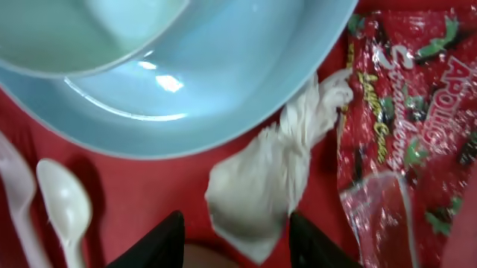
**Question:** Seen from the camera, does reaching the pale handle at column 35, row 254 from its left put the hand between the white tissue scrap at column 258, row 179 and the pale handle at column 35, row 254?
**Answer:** No.

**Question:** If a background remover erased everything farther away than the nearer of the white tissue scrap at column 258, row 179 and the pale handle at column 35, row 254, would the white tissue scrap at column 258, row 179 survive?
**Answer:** Yes.

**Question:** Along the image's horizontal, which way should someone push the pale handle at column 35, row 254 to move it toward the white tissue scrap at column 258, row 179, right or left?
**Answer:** Right.

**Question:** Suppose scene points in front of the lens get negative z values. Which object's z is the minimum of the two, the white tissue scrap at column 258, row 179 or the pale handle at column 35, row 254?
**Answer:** The pale handle.

